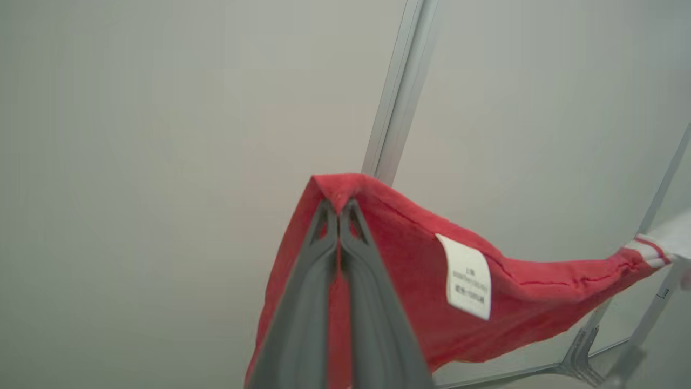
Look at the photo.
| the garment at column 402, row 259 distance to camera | 142 mm. |
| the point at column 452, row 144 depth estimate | 480 mm. |
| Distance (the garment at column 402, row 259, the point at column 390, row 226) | 22 mm. |
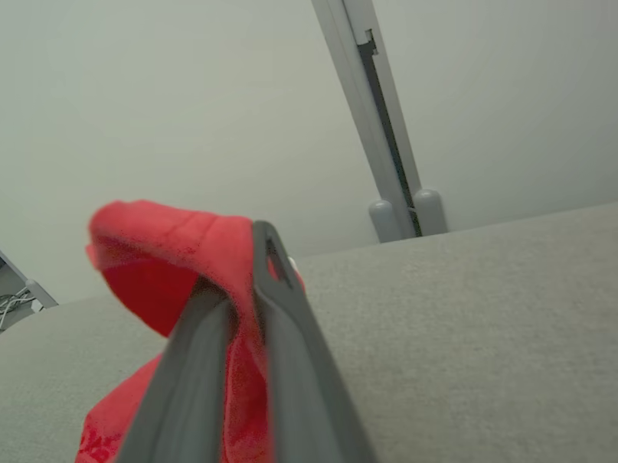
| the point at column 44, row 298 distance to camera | 988 mm. |
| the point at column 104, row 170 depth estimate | 674 mm. |
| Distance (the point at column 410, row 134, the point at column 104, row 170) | 553 mm. |
